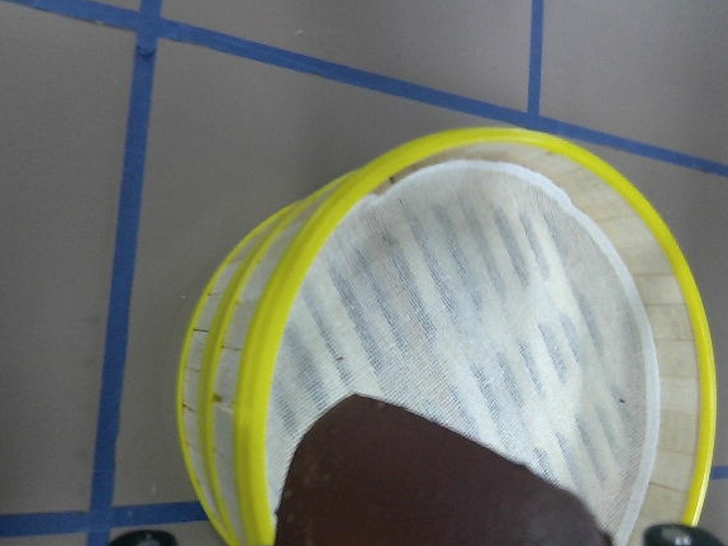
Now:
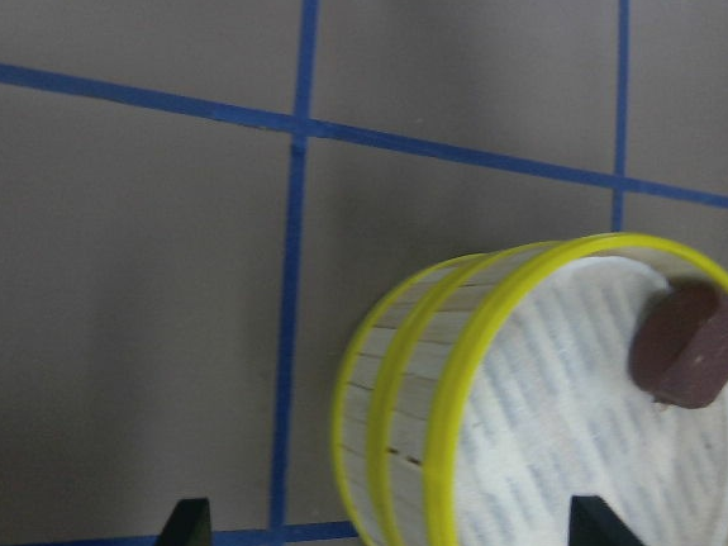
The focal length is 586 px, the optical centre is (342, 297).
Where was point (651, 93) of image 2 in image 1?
[569, 26]
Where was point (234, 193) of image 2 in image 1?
[56, 96]
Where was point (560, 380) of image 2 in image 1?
[441, 319]
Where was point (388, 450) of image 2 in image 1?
[214, 398]
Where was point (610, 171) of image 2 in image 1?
[524, 108]
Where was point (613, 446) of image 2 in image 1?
[508, 401]
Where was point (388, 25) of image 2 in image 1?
out of view
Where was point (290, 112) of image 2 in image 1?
[135, 7]
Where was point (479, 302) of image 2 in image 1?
[320, 202]
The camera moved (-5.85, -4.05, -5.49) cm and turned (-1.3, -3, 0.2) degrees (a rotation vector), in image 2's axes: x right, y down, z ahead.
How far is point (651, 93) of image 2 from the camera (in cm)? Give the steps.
In image 1: (569, 26)
Lens distortion: small
Without the rotation = (569, 26) rotated by (1.3, 3, -0.2) degrees = (607, 3)
Disparity in y = 3 − 93 = -90 px
Pixels from centre = 3 − 297 = -294 px
Depth = (focal length × move down − pixels from centre × move ahead) ÷ disparity = (586 × (-4.05) − (-294) × (-5.49)) ÷ (-90) = (-2373.3 − 1614.06) ÷ (-90) = -3987.36 ÷ (-90) = 44.3 cm
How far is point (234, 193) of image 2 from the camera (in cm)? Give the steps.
In image 1: (56, 96)
Lens distortion: small
Without the rotation = (56, 96) rotated by (1.3, 3, -0.2) degrees = (90, 87)
Disparity in x = 90 − 234 = -144 px
Pixels from centre = 90 − 342 = -252 px
Depth = (focal length × move right − pixels from centre × move ahead) ÷ disparity = (586 × (-5.85) − (-252) × (-5.49)) ÷ (-144) = (-3428.1 − 1383.48) ÷ (-144) = -4811.58 ÷ (-144) = 33.4 cm
